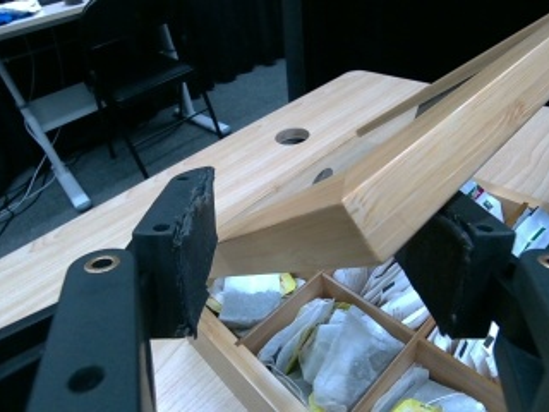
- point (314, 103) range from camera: 61.3 centimetres
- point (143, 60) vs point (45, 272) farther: point (143, 60)
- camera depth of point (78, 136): 207.0 centimetres
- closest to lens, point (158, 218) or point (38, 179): point (158, 218)
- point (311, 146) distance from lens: 50.8 centimetres
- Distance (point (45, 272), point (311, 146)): 34.7 centimetres
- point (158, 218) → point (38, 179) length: 219.6 centimetres
